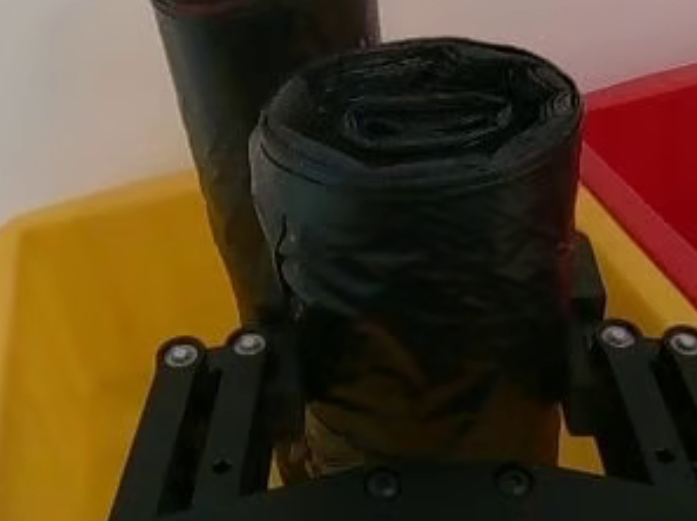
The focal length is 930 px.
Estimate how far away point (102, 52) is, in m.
0.326
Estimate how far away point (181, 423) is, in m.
0.142
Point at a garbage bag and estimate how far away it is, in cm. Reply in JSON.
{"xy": [414, 165], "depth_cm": 13.4}
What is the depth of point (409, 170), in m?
0.134
